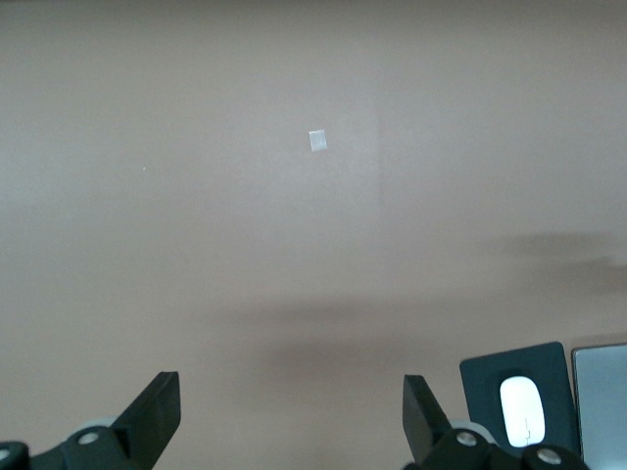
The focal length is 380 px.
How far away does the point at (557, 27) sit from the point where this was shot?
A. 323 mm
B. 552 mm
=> B. 552 mm
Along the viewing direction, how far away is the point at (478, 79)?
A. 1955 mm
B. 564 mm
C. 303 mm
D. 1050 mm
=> B. 564 mm
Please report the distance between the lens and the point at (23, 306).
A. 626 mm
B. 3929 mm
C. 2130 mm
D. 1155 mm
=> A. 626 mm
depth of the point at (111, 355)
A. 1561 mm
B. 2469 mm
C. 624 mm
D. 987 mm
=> C. 624 mm
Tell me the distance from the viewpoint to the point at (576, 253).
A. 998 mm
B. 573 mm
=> B. 573 mm
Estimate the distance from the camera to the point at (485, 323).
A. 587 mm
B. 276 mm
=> A. 587 mm
